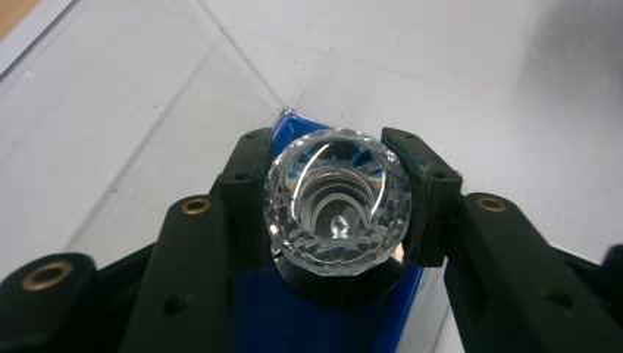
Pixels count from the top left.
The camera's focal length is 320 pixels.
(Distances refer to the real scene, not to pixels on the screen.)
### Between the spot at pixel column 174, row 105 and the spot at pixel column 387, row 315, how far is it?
15.7 cm.

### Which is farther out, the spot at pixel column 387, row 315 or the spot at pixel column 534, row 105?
The spot at pixel column 534, row 105.

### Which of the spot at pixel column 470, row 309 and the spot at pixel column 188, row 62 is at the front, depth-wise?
The spot at pixel column 470, row 309.

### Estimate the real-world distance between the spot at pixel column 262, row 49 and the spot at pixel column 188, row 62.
4.6 cm.

